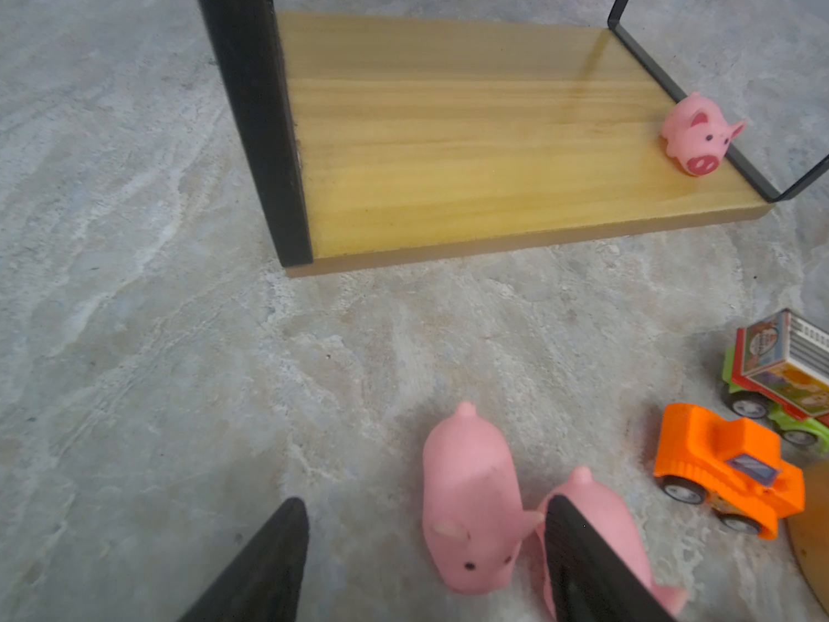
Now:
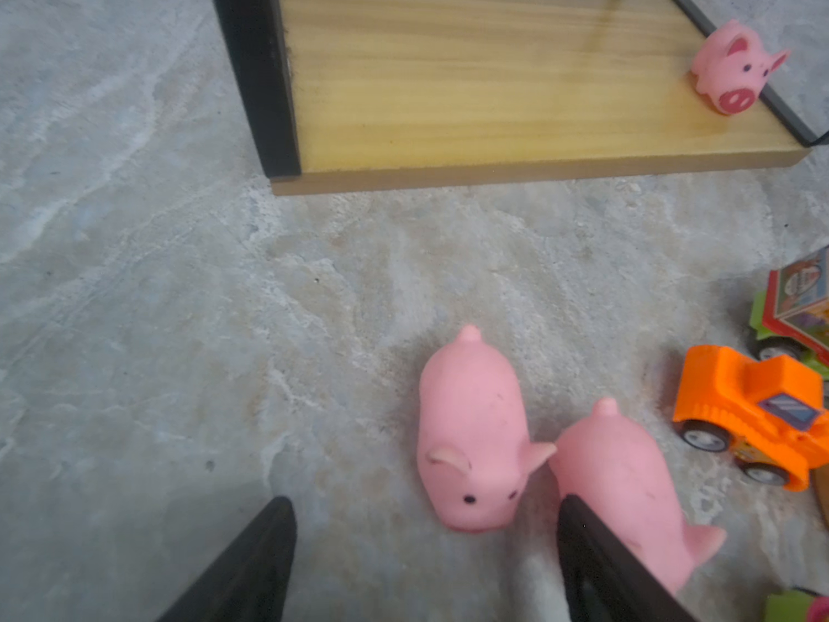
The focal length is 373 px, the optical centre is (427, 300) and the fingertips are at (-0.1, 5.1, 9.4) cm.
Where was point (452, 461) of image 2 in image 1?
[453, 533]
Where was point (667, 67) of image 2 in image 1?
[639, 133]
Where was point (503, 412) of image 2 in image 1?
[497, 484]
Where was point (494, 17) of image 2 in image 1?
[480, 96]
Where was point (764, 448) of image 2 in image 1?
[735, 502]
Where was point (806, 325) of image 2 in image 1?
[769, 383]
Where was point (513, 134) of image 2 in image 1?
[501, 208]
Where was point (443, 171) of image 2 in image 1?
[438, 247]
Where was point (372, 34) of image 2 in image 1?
[372, 121]
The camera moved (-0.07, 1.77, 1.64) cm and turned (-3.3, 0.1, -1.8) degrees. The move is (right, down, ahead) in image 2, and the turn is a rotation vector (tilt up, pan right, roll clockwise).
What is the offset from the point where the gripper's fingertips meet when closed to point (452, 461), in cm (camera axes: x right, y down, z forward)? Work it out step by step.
In image 1: (453, 533)
Lens distortion: small, but non-square pixels can throw off triangulation
Depth: about 8.8 cm
Right of the camera: about 0.6 cm
Down from the camera: about 3.6 cm
Offset = (right, down, depth) - fingertips = (0.6, 3.6, 8.8) - (-0.1, 5.1, 9.4) = (0.7, -1.5, -0.6) cm
If I closed now, would that point be between the fingertips? maybe
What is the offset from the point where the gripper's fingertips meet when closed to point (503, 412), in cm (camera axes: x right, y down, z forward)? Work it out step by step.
In image 1: (497, 484)
Lens distortion: small, but non-square pixels can throw off triangulation
Depth: about 9.8 cm
Right of the camera: about 2.0 cm
Down from the camera: about 2.7 cm
Offset = (right, down, depth) - fingertips = (2.0, 2.7, 9.8) - (-0.1, 5.1, 9.4) = (2.1, -2.4, 0.4) cm
If I closed now, would that point be between the fingertips? no
